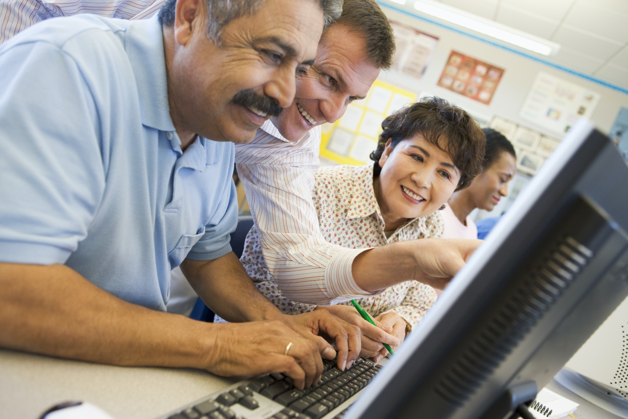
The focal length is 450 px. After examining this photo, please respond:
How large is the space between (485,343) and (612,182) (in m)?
0.18

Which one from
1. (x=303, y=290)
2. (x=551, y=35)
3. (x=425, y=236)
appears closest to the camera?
(x=303, y=290)

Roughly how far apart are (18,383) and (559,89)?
15.2 feet

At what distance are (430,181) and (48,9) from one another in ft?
3.74

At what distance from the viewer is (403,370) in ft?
1.28

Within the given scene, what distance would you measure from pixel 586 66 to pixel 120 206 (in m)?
4.39

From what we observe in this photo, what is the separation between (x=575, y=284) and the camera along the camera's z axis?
1.28 feet

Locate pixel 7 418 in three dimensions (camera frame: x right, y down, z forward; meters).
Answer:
(-0.27, 0.19, 0.40)

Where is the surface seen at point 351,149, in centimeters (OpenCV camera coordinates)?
(35, -56, 426)

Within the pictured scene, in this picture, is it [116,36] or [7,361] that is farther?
[116,36]

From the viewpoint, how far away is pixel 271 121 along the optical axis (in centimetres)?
115

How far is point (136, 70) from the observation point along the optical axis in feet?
2.33

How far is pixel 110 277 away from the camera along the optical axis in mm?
720

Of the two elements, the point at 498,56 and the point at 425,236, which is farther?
the point at 498,56

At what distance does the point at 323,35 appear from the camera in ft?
3.48

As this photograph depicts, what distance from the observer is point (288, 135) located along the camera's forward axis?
116 cm

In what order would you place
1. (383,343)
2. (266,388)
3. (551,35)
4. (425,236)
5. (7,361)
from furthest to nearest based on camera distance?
(551,35) > (425,236) > (383,343) > (266,388) > (7,361)

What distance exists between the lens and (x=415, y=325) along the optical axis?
1.29 metres

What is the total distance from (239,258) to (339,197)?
35 cm

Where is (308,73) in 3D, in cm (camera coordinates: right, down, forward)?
(-1, -33, 109)

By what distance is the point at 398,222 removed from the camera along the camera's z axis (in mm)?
1492

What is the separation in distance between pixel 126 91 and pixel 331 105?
21.8 inches

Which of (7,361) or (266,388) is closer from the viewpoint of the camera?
(7,361)
